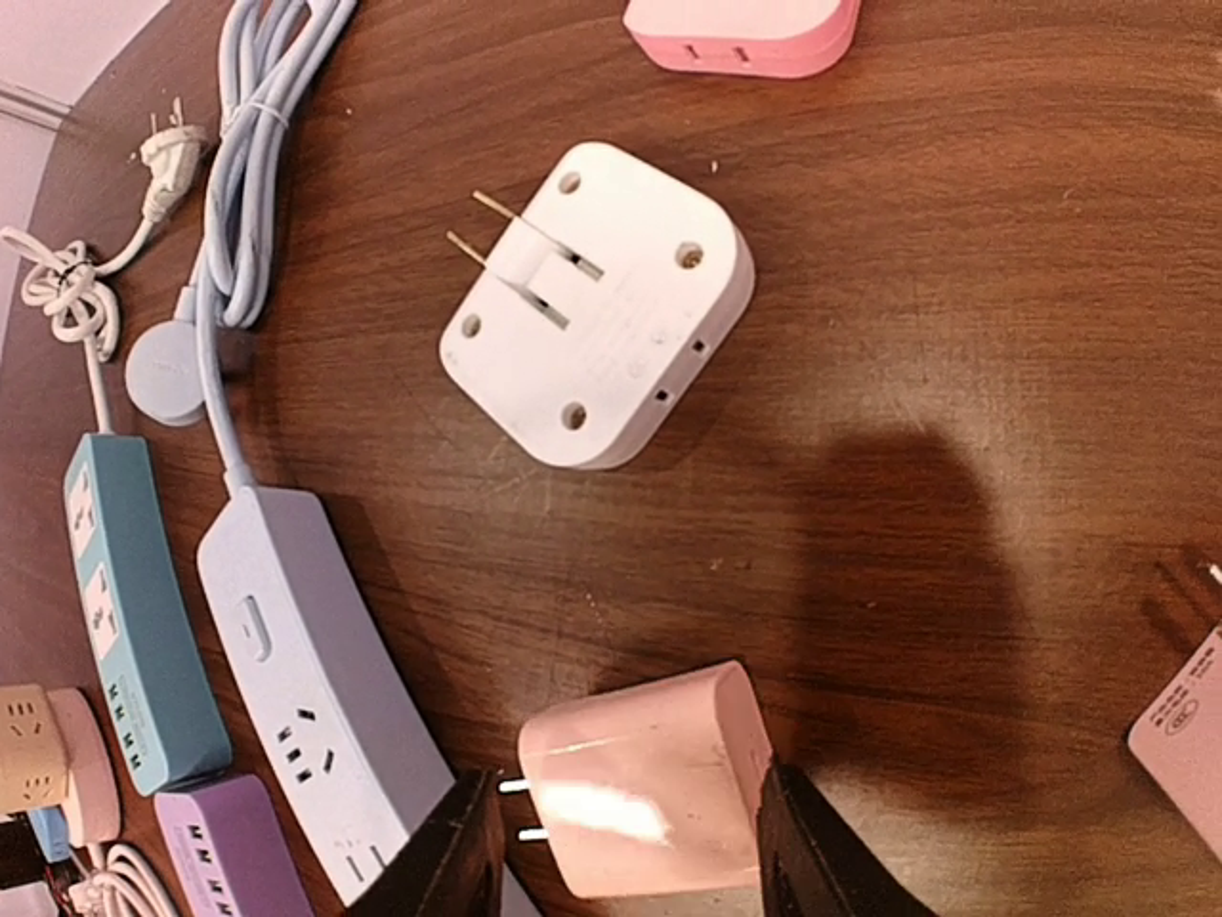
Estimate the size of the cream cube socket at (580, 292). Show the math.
Actual size ≈ 6.4 cm
Endpoints: (489, 416), (666, 177)
Size in pixels = √((666 - 489)² + (416 - 177)²) = 297 px
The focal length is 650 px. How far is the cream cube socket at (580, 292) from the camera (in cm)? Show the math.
Depth = focal length · actual size / size in pixels = 650 · 6.4 / 297 = 14.0 cm
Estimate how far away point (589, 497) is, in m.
0.147
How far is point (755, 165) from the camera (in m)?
0.136
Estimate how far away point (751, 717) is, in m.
0.115
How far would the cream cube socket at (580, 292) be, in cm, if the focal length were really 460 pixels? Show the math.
Depth = focal length · actual size / size in pixels = 460 · 6.4 / 297 = 9.9 cm
